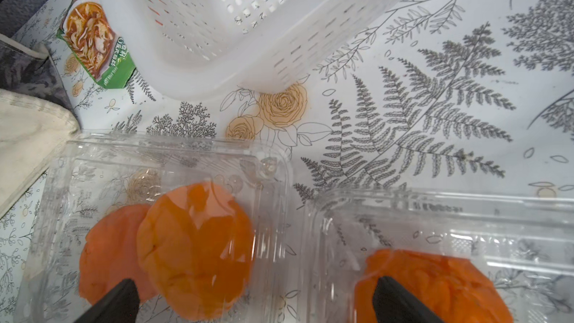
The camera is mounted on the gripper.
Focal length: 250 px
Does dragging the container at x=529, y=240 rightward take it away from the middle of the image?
yes
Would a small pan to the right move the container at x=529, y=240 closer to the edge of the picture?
no
